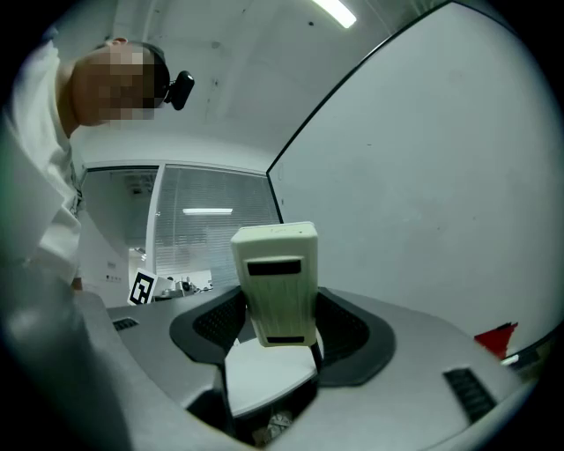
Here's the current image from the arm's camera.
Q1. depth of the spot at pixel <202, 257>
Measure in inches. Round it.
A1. 36

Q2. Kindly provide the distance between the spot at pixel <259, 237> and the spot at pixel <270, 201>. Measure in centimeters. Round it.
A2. 146

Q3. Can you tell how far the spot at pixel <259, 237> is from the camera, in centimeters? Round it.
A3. 7

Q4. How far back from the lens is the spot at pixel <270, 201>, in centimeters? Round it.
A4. 150

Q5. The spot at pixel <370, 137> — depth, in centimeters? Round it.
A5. 27

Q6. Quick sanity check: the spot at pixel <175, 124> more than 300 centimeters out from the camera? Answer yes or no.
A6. No.

